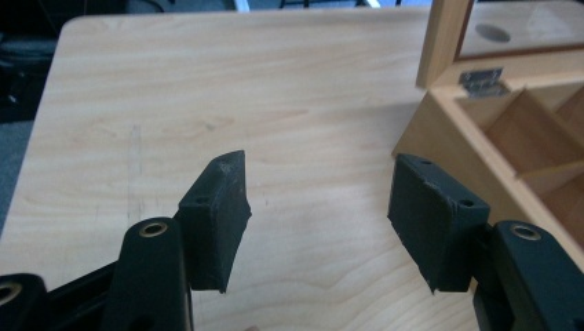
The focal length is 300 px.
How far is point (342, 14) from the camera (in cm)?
41.2
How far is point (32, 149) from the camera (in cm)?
23.7
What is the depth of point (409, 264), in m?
0.21
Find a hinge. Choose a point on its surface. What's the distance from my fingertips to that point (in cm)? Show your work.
Where the fingertips would meet: at (317, 185), depth ~ 11.4 cm
Hinge: at (484, 82), depth ~ 22.0 cm
Ahead = object depth - fingertip depth = 22.0 - 11.4 = 10.6 cm
Right of the fingertips ~ 13.3 cm
Down from the fingertips ~ -6.9 cm
Distance = sqrt(ahead**2 + right**2 + down**2) = sqrt(10.6**2 + 13.3**2 + (-6.9)**2) = 18.4 cm
